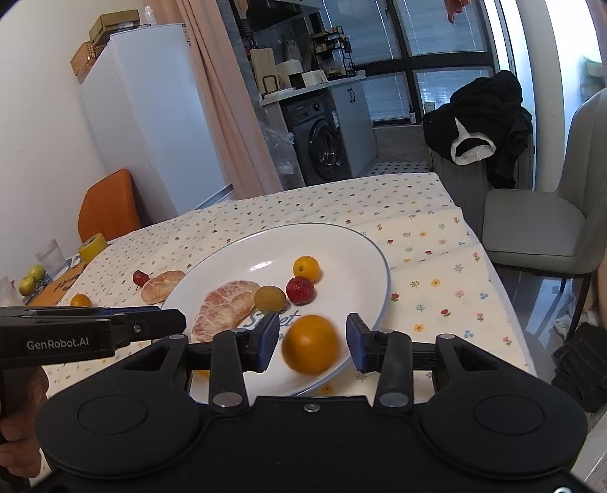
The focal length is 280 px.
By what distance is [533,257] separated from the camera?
1.995 ft

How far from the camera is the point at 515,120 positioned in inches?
28.18

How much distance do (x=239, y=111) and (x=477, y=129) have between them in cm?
100.0

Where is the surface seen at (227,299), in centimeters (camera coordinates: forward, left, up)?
(24.9, 7.8, -4.5)

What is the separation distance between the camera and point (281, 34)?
6.907 ft

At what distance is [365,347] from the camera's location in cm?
9.4

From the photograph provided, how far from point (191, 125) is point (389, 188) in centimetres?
98.2

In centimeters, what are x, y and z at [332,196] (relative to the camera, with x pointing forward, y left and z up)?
(43.6, -3.2, 8.5)

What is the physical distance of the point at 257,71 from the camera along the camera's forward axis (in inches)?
54.86

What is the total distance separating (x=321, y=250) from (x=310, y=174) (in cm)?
154.0

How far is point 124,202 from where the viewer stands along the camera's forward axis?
984mm

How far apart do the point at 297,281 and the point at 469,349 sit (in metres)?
0.18

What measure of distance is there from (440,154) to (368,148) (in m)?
1.63

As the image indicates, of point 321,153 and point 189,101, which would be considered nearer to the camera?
point 189,101

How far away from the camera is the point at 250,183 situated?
1.29m

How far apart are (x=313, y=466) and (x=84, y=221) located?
1.53 meters

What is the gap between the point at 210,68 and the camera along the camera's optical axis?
1006 mm

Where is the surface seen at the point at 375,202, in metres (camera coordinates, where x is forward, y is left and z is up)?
(0.382, -0.088, 0.067)

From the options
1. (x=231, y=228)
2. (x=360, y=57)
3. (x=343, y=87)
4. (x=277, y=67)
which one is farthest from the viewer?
(x=360, y=57)

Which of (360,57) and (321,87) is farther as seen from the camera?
(360,57)

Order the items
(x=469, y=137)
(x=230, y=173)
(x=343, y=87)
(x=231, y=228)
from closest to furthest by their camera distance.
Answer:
(x=231, y=228), (x=469, y=137), (x=230, y=173), (x=343, y=87)

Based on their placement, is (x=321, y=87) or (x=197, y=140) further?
(x=321, y=87)

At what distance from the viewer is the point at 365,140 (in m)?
2.39
